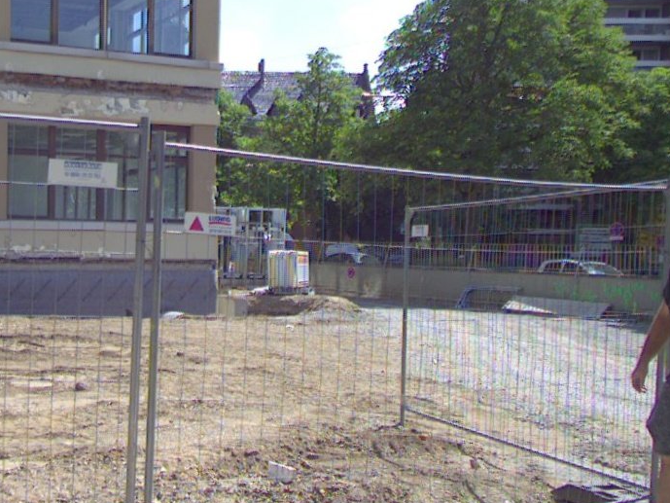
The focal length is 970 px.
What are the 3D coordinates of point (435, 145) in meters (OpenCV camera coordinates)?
(3.15, -3.36, 33.76)

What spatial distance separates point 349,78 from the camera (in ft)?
152

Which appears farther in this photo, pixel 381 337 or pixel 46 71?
pixel 46 71

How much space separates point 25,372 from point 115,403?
2150 millimetres

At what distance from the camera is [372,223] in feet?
251

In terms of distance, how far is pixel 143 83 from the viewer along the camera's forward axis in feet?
81.1

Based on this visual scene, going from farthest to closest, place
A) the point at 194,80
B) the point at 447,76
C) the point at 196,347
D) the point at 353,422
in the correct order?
1. the point at 447,76
2. the point at 194,80
3. the point at 196,347
4. the point at 353,422

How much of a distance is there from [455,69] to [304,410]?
27055mm

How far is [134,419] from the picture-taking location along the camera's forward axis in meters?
8.00

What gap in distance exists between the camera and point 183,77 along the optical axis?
25.3 m

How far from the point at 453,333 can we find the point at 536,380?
6.65m

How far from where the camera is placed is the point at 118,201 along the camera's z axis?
30553 millimetres

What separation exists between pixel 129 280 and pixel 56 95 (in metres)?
4.91

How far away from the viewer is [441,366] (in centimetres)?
1407

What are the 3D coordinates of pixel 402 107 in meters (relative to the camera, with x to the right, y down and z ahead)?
(2.45, -5.41, 39.45)

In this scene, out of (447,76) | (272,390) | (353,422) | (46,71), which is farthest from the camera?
(447,76)

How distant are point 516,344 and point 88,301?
1117 cm

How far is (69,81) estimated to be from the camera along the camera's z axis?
77.6 feet

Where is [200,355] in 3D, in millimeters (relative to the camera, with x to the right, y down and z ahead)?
(-1863, 1395, 13427)

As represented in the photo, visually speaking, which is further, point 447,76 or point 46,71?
point 447,76

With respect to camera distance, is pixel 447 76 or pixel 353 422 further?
pixel 447 76

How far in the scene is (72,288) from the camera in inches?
928

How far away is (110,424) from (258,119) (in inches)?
1530
